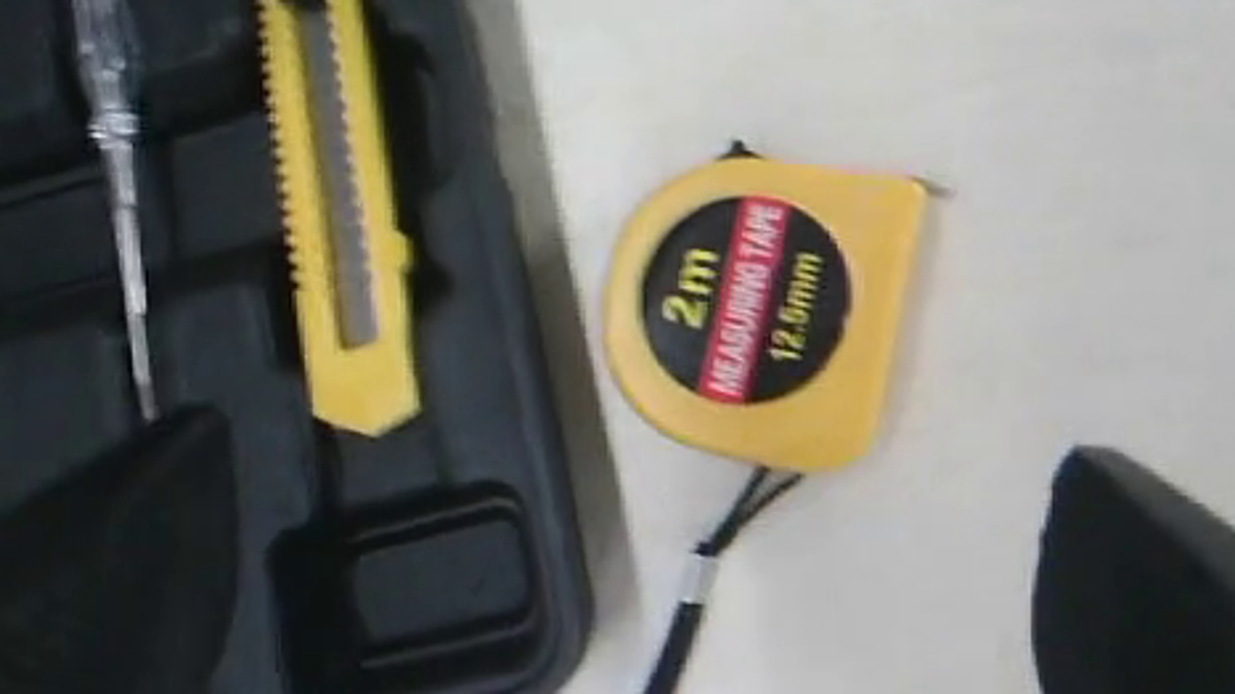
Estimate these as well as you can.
[request] Across, is the tape measure located at column 759, row 282 bigger than 2 centimetres? Return JSON.
[reply] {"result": true}
[request] i need the depth for the tape measure located at column 759, row 282
Answer in centimetres. Return JSON.
[reply] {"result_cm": 25.5}
